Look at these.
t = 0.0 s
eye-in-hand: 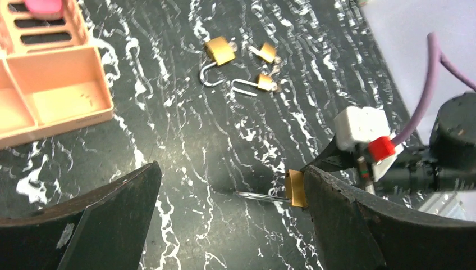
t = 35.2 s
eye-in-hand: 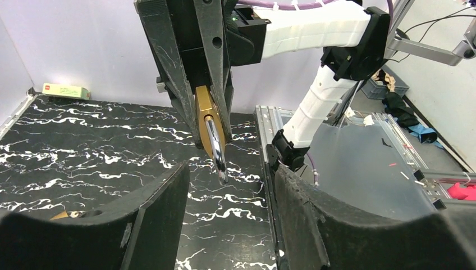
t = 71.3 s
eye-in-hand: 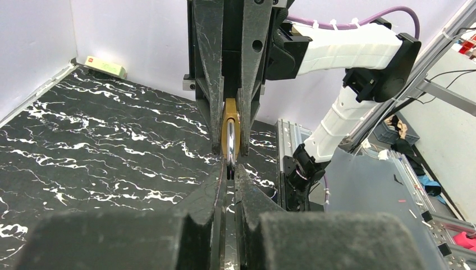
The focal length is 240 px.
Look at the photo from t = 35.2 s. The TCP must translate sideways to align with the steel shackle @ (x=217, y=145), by 0.8 cm left.
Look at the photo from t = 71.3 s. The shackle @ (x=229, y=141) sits 1.5 cm from the gripper's fingertips.
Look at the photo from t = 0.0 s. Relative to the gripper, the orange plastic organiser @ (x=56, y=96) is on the left.
